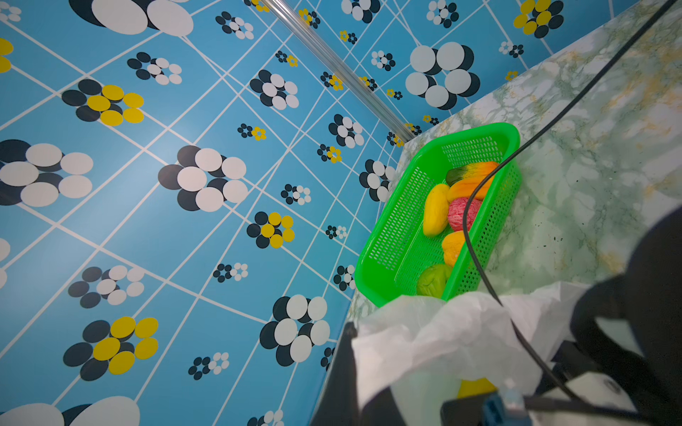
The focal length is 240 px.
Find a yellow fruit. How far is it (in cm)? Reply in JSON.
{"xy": [437, 205], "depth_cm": 50.7}
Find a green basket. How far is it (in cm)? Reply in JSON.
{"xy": [399, 252], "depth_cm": 57.5}
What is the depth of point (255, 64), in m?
0.689
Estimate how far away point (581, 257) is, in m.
0.310
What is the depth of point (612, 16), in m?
0.503
